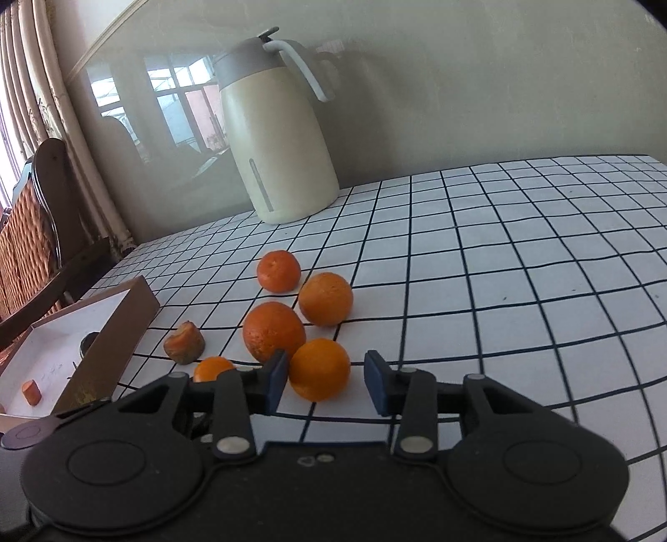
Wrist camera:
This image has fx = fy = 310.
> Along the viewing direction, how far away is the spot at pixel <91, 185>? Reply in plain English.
The picture puts the spot at pixel <91, 185> at a depth of 608 millimeters.
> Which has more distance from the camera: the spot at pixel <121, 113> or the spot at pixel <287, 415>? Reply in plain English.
In this photo, of the spot at pixel <287, 415> and the spot at pixel <121, 113>, the more distant one is the spot at pixel <121, 113>.
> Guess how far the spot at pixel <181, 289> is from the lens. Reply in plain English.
In this image, the depth of the spot at pixel <181, 289> is roughly 368 millimeters.
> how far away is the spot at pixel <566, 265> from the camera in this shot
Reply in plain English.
The spot at pixel <566, 265> has a depth from the camera of 186 millimeters.
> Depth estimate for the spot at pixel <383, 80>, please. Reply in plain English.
The distance between the lens and the spot at pixel <383, 80> is 400 millimeters.
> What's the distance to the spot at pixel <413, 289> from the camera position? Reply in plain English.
The distance between the lens and the spot at pixel <413, 289> is 229 millimeters.
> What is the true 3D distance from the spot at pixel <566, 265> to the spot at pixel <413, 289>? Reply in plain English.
The spot at pixel <566, 265> and the spot at pixel <413, 289> sit about 127 millimeters from each other.
